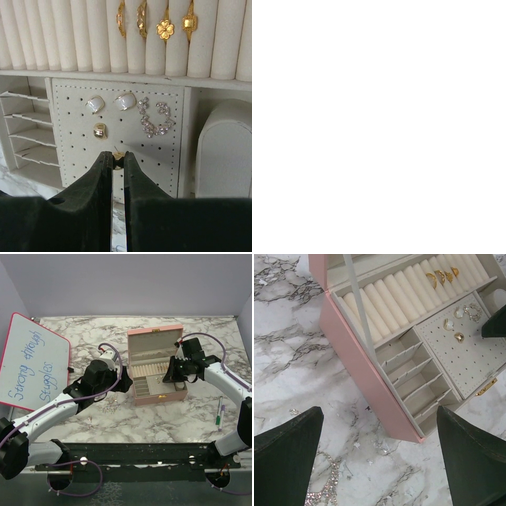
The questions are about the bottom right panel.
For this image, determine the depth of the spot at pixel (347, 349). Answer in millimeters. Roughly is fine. Estimated at 249 mm.
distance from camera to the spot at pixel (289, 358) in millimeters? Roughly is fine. Estimated at 272 mm.
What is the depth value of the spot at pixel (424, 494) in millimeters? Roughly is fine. It's roughly 299 mm from the lens.
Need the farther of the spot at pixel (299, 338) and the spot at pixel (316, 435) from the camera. It would be the spot at pixel (299, 338).
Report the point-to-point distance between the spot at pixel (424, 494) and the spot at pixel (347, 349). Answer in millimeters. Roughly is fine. That's roughly 213 mm.
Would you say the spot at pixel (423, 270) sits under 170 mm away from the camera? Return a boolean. false
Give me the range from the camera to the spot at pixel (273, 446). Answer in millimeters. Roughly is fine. Its depth is about 87 mm.
